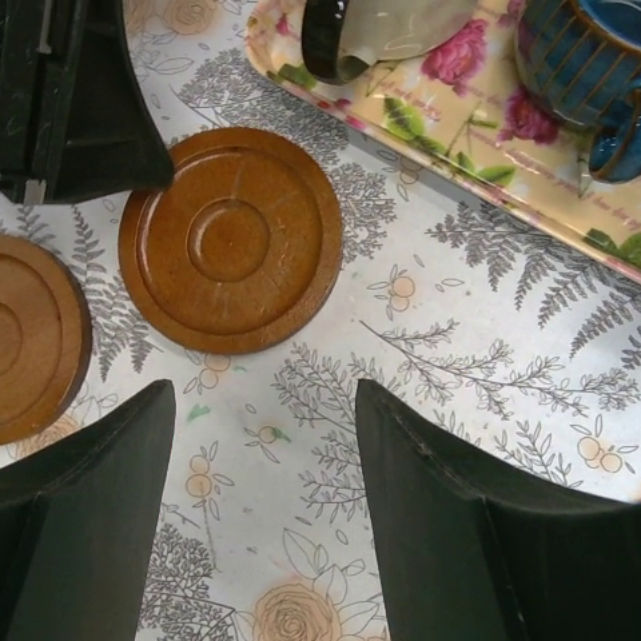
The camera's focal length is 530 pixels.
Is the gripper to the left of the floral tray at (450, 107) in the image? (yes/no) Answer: yes
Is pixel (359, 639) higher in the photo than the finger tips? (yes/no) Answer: No.
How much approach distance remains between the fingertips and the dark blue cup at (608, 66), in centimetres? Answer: Looks like 10.2 cm.
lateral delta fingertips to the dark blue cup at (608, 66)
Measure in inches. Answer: 4.6 in right, roughly.
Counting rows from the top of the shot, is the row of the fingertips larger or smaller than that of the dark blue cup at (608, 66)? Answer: The row number is larger for the fingertips.
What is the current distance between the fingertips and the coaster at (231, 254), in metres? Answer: Estimated at 0.115 m.
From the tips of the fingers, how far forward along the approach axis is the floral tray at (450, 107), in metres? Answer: Around 0.152 m to go.
